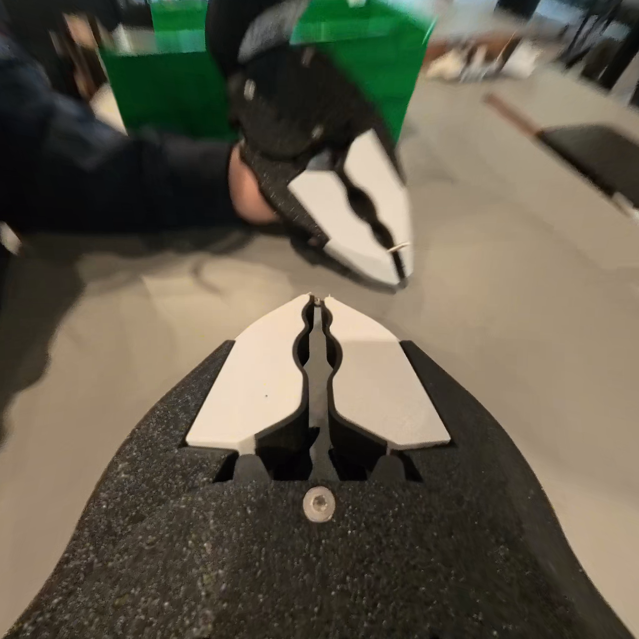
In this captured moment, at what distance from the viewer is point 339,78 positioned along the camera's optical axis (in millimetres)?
160

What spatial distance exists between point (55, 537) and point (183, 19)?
516 millimetres

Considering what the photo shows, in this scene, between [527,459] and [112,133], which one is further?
[112,133]

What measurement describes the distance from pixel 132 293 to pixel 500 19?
0.847 metres

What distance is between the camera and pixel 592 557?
0.396 feet

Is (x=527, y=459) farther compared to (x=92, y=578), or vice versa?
(x=527, y=459)

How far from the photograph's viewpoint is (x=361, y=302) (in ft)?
0.668

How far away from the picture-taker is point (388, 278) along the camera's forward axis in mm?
179

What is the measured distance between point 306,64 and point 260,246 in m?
0.126

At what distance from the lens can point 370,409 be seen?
0.071 m

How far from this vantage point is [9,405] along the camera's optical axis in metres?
0.166

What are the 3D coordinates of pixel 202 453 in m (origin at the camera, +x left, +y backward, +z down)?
(0.026, -0.061, 0.030)

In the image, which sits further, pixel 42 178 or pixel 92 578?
pixel 42 178

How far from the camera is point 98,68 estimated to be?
0.814 metres

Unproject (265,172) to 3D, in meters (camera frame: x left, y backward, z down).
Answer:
(0.032, -0.157, -0.086)

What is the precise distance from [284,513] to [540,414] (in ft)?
0.571

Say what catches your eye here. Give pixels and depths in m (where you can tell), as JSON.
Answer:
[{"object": "tiny silver nut", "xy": [317, 302]}, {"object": "screw", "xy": [401, 247], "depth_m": 0.172}, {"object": "green box", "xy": [179, 86], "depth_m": 0.238}]

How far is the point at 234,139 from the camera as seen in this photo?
0.934 ft
